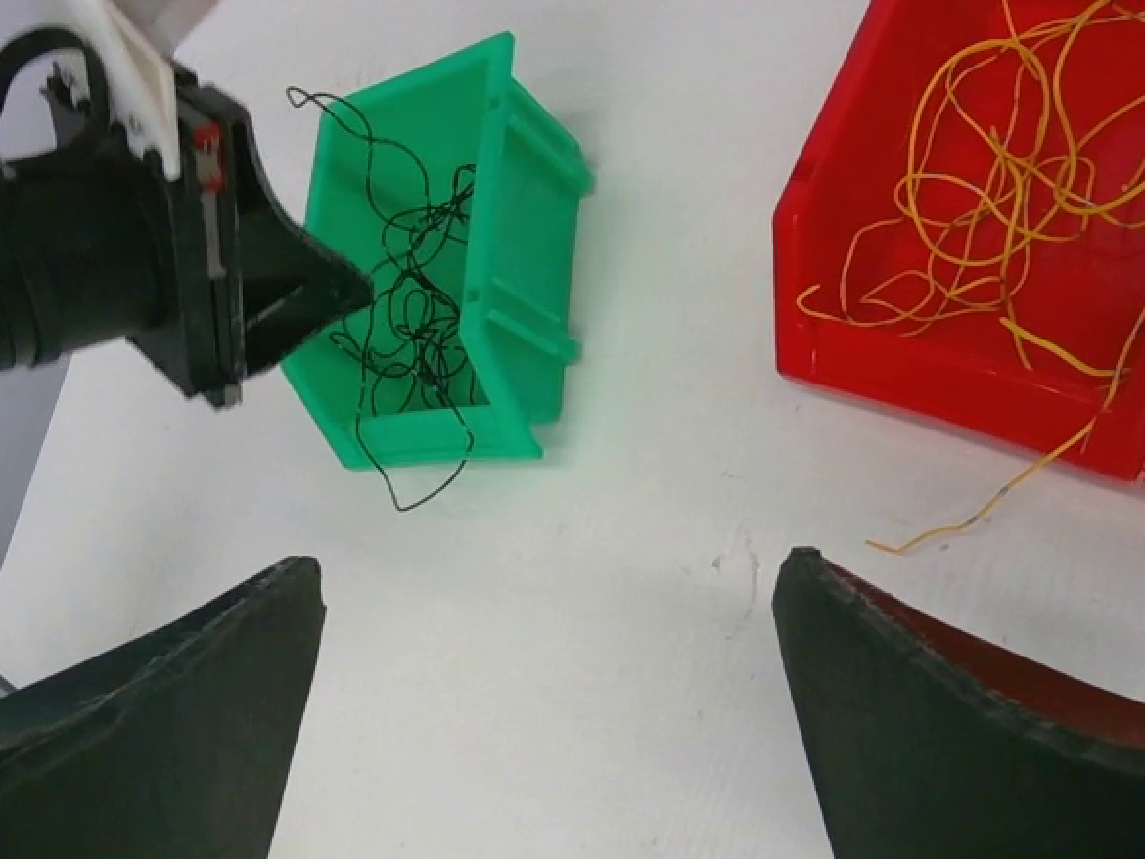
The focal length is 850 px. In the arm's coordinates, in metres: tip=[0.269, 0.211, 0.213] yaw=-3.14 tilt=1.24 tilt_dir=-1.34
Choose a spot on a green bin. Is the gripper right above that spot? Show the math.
Green bin: pixel (458, 110)
Spot straight below the gripper: (856, 648)
Error right in the image ≈ -0.146 m
Error up in the image ≈ 0.260 m
Image right, in the arm's axes = (cos(yaw), sin(yaw)) = (cos(-3.14), sin(-3.14)) = (-1.000, -0.002)
Image up, in the arm's axes = (-sin(yaw), cos(yaw)) = (0.002, -1.000)
Move = error right × image right + error up × image up = -0.146 × (-1.000, -0.002) + 0.260 × (0.002, -1.000) = (0.147, -0.260) m
New position = tip + move = (0.269, 0.211) + (0.147, -0.260) = (0.416, -0.049) m
Distance to move = √(0.147² + (-0.260)²) = 0.299 m
Lined up (within 0.02 m)? 0.299 ≥ 0.02, so no
